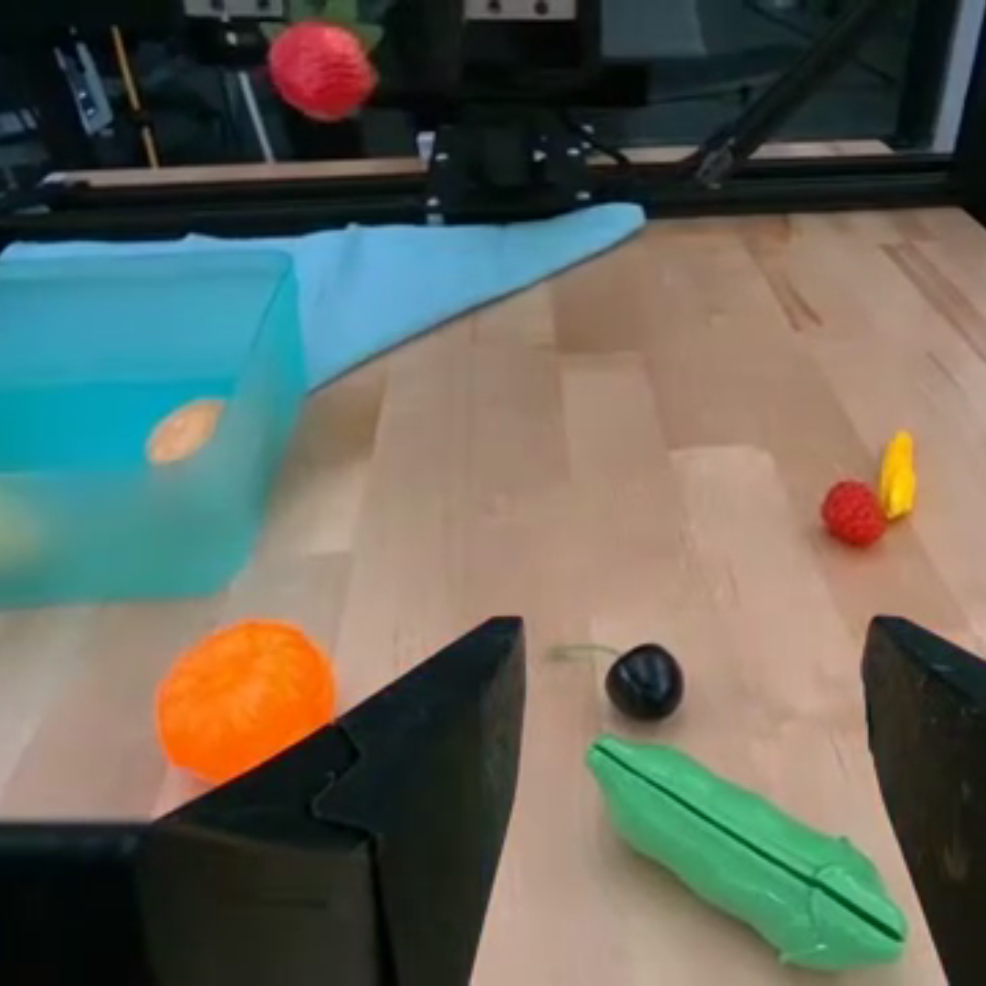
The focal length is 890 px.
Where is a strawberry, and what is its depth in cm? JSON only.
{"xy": [850, 510], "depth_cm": 35.6}
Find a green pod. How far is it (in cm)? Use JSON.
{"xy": [784, 875], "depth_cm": 22.3}
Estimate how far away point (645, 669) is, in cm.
28.4
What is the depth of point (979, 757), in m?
0.078
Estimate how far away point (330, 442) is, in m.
0.424
